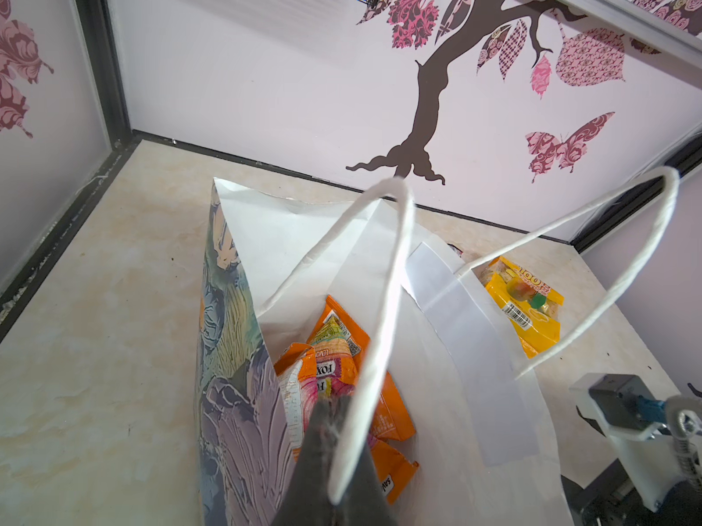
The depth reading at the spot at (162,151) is 52.3 centimeters.
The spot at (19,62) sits 31.4 centimeters from the camera.
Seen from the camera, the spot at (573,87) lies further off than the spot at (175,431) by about 30.9 centimeters.
